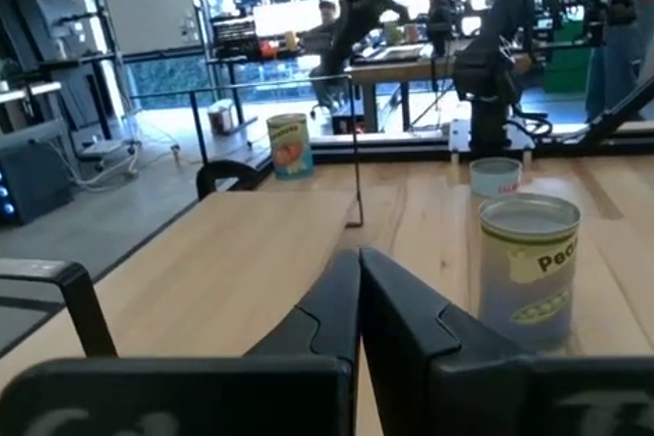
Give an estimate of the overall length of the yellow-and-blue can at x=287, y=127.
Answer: 103 mm
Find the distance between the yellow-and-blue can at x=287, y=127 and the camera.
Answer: 704 mm
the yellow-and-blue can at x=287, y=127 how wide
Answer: 60 mm
